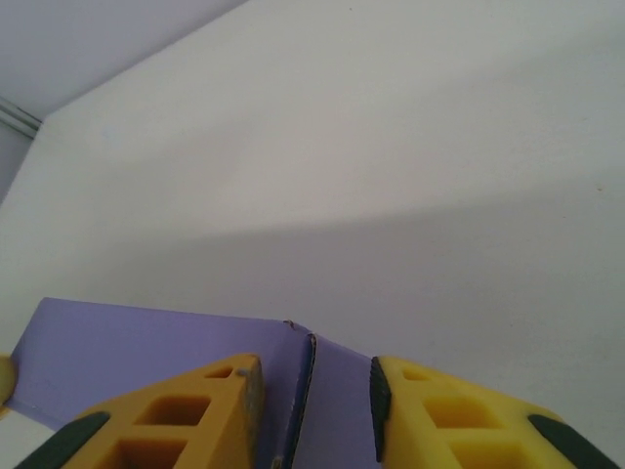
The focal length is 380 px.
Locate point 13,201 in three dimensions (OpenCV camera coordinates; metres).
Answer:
(-0.462, -0.049, 0.578)

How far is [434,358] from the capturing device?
0.176 metres

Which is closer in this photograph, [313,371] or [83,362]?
[313,371]

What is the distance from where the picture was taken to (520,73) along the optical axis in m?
0.216

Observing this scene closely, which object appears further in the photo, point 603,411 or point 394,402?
point 603,411

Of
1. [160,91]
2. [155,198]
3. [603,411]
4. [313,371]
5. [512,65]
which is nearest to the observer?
[313,371]

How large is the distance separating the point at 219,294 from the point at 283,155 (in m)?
0.114

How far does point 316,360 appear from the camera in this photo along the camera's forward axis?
0.104 metres

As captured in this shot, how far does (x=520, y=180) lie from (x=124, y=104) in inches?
19.83

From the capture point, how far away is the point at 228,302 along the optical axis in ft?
0.847

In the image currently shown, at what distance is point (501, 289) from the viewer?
0.570ft

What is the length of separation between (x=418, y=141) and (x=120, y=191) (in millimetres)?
323

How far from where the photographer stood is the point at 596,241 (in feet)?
0.532

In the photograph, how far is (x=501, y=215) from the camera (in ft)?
0.616

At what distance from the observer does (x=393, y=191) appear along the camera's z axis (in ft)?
0.743

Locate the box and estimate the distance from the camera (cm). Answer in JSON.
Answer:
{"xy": [137, 347], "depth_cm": 13.5}

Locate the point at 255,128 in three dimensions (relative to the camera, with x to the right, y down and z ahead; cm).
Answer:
(-5.1, -9.0, 32.7)

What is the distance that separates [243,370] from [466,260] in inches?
5.48
